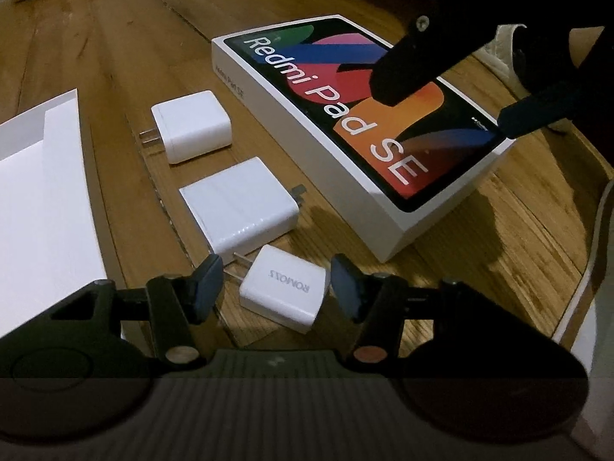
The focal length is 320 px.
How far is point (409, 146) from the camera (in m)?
0.206
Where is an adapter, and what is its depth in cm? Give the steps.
Pixel: (241, 207)
Edge pixels: (200, 228), (282, 186)
Size in the image = √((282 − 200)² + (228 − 186)²) = 92 px
Physical size ≈ 5.5 cm
Distance = focal length × physical size / size in the image = 320 × 5.5 / 92 = 19.1 cm
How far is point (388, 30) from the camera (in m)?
0.431
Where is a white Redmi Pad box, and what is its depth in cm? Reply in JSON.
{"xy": [393, 168], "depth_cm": 19.2}
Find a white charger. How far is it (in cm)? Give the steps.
Pixel: (284, 288)
Edge pixels: (247, 272), (321, 304)
Size in the image = √((321 − 247)² + (304 − 272)²) = 81 px
Physical size ≈ 4.1 cm
Distance = focal length × physical size / size in the image = 320 × 4.1 / 81 = 16.2 cm
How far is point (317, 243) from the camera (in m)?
0.202
